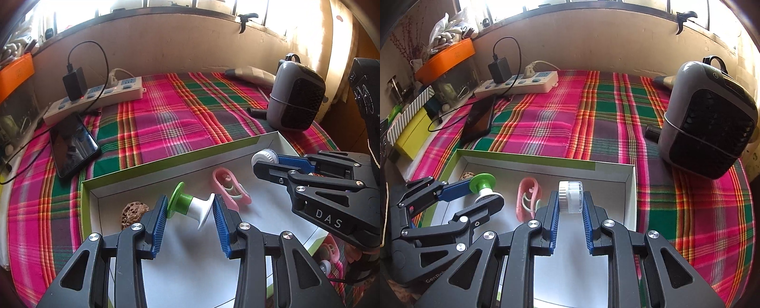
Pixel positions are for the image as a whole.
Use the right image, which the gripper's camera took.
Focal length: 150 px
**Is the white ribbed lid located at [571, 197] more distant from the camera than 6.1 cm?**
Yes.

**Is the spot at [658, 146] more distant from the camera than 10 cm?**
Yes.

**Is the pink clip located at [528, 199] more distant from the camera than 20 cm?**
No.

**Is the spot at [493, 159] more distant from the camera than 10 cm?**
Yes.

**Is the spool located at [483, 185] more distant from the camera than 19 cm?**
No.

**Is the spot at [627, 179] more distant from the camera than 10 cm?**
Yes.

